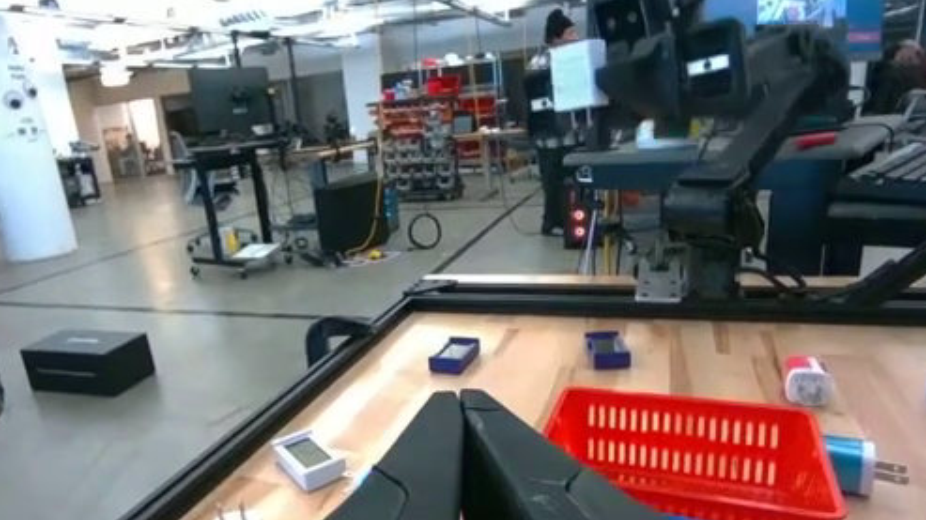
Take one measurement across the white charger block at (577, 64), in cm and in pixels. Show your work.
Actual span ~ 4.8 cm
Edge pixels: (576, 42), (581, 107)
Span in the image = sqrt((581 - 576)**2 + (107 - 42)**2) = 65 px
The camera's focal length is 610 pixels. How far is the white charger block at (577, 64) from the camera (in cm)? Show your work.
Distance from the camera = focal length * actual span / span in the image = 610 * 4.8 / 65 = 45.0 cm
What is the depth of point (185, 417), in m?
2.40
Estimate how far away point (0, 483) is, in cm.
207.0
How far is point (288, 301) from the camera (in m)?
3.67
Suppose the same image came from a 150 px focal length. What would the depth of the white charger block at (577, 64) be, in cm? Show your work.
Distance from the camera = focal length * actual span / span in the image = 150 * 4.8 / 65 = 11.1 cm
